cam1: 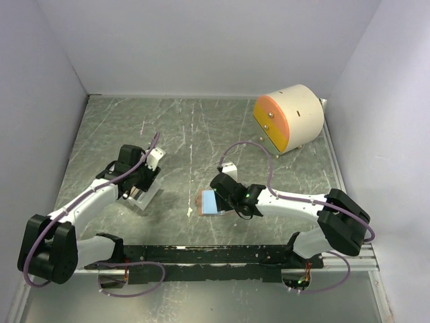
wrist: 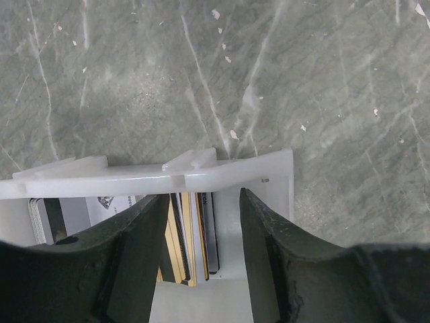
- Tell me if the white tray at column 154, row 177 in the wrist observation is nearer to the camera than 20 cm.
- Yes
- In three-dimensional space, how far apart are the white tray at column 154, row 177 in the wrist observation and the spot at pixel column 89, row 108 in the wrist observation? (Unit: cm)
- The distance is about 11.6 cm.
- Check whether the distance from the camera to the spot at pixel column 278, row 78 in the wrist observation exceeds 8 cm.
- Yes
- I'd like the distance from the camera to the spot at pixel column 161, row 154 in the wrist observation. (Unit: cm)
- 20.5 cm.
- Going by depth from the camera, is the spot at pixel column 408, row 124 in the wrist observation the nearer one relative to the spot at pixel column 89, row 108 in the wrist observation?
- Yes
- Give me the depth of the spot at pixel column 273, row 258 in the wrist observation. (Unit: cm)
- Somewhere near 6.9 cm.
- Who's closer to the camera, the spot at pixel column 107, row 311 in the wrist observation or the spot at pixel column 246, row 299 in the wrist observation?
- Looks like the spot at pixel column 107, row 311 in the wrist observation.
